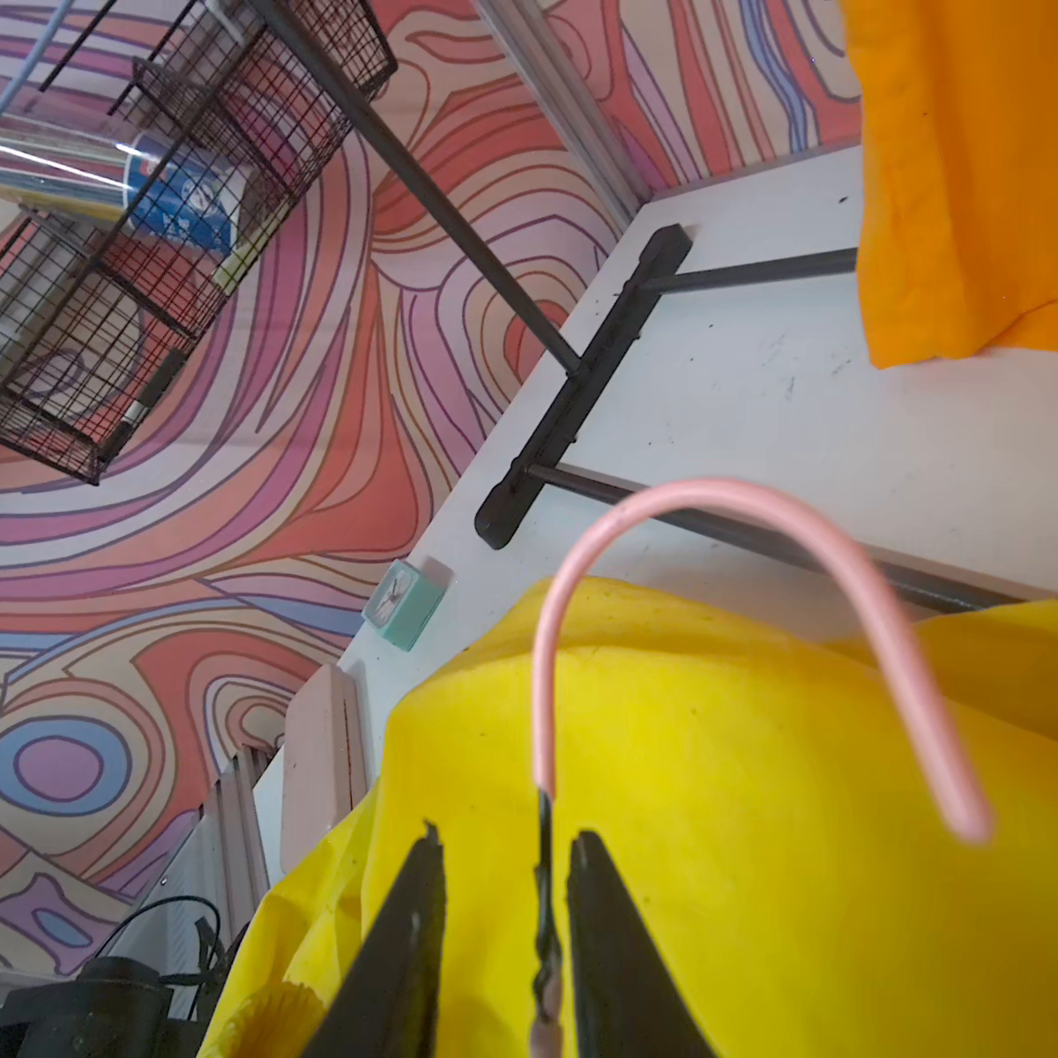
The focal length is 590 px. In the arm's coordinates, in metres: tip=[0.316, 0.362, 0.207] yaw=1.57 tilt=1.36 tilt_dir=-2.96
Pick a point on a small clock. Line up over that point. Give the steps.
Small clock: pixel (403, 596)
Where the gripper would land: (883, 1049)
Error right in the image ≈ -0.259 m
Error up in the image ≈ 0.306 m
Image right, in the arm's axes = (cos(yaw), sin(yaw)) = (cos(1.57), sin(1.57)) = (0.001, 1.000)
Image up, in the arm's axes = (-sin(yaw), cos(yaw)) = (-1.000, 0.001)
Move = error right × image right + error up × image up = -0.259 × (0.001, 1.000) + 0.306 × (-1.000, 0.001) = (-0.306, -0.259) m
New position = tip + move = (0.316, 0.362) + (-0.306, -0.259) = (0.010, 0.103) m
Distance to move = √((-0.306)² + (-0.259)²) = 0.401 m
Lined up already (within 0.02 m)? 0.401 ≥ 0.02, so no
